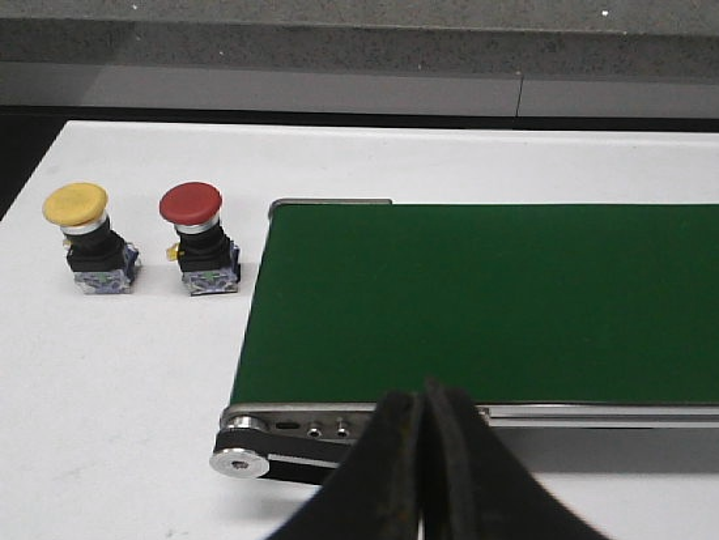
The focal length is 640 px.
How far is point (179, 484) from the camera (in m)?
0.363
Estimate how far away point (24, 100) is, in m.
0.591
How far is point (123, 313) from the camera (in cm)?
44.5
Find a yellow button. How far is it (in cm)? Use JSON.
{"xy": [73, 205], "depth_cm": 40.6}
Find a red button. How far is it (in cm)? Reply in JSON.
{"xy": [190, 203], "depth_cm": 41.0}
